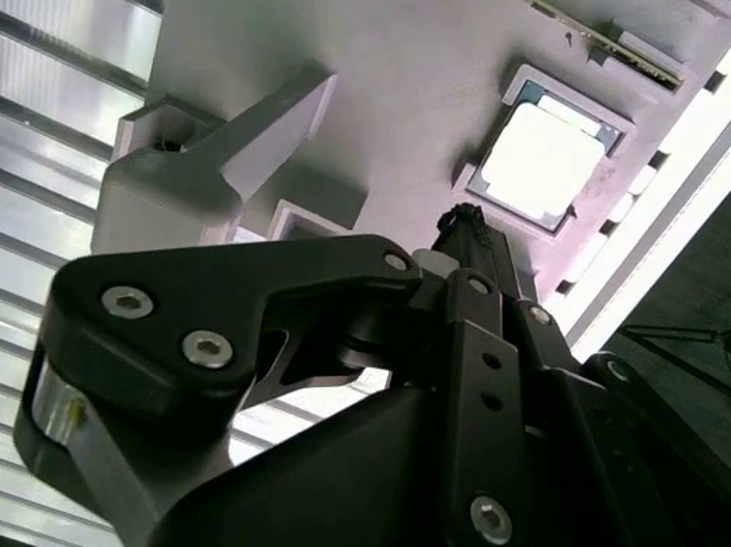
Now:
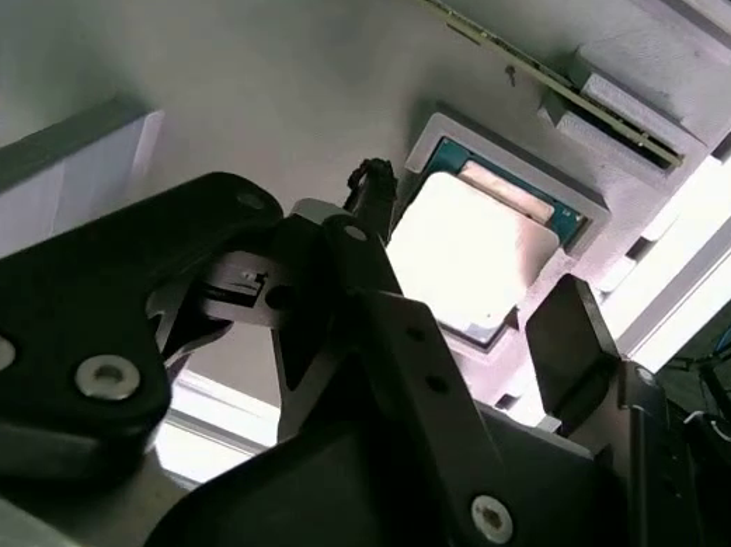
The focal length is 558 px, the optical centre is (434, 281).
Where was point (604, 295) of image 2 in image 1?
[634, 197]
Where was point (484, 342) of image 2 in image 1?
[552, 229]
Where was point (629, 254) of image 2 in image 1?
[650, 164]
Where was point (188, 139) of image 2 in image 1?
[354, 92]
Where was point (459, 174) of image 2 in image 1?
[537, 104]
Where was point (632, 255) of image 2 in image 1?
[653, 165]
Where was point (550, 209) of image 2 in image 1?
[598, 126]
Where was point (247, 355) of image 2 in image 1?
hidden
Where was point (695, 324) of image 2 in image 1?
[701, 217]
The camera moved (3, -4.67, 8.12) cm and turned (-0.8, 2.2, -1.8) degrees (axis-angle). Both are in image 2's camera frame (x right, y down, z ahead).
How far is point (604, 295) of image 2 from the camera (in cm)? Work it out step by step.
In image 1: (634, 197)
Lens distortion: small
With the camera's turn undone = (634, 197) rotated by (0.8, -2.2, 1.8) degrees = (613, 196)
Parallax in y = 196 - 295 = -99 px
Pixels from centre = 196 - 281 = -85 px
Depth = (focal length * move down - pixels from centre * move ahead) / parallax = (558 * (-4.67) - (-85) * 8.12) / (-99) = (-2605.86 - (-690.2)) / (-99) = -1915.66 / (-99) = 19.4 cm
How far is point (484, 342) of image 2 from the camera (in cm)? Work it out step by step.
In image 1: (552, 229)
Lens distortion: small
With the camera's turn undone = (552, 229) rotated by (0.8, -2.2, 1.8) degrees = (532, 225)
Parallax in y = 225 - 342 = -117 px
Pixels from centre = 225 - 281 = -56 px
Depth = (focal length * move down - pixels from centre * move ahead) / parallax = (558 * (-4.67) - (-56) * 8.12) / (-117) = (-2605.86 - (-454.72)) / (-117) = -2151.14 / (-117) = 18.4 cm
